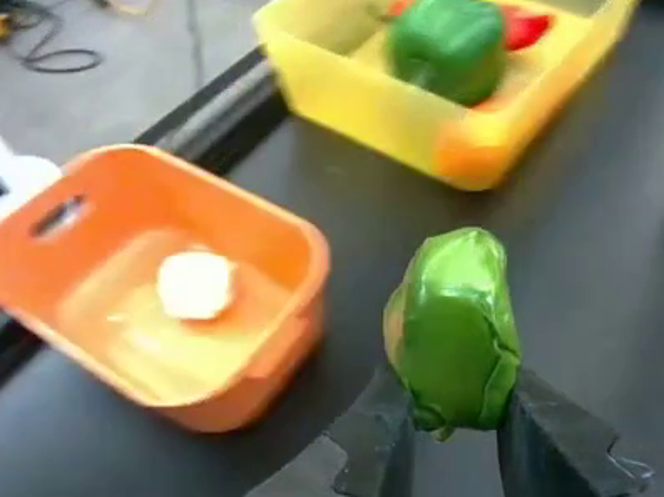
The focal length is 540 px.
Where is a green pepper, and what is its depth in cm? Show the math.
Pixel: (447, 32)
Opposite edges: (394, 19), (503, 62)
Size in the image = √((503 - 394)² + (62 - 19)²) = 117 px
Physical size ≈ 7.6 cm
Depth = focal length · physical size / size in the image = 540 · 7.6 / 117 = 35.1 cm
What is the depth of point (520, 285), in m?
0.305
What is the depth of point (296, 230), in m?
0.253
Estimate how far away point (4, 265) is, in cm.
25.7
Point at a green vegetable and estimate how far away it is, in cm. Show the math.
Pixel: (447, 315)
Opposite edges: (435, 236), (464, 426)
Size in the image = √((464 - 435)² + (426 - 236)²) = 192 px
Physical size ≈ 3.4 cm
Depth = focal length · physical size / size in the image = 540 · 3.4 / 192 = 9.6 cm
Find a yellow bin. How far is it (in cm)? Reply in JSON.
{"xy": [321, 29], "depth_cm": 39.7}
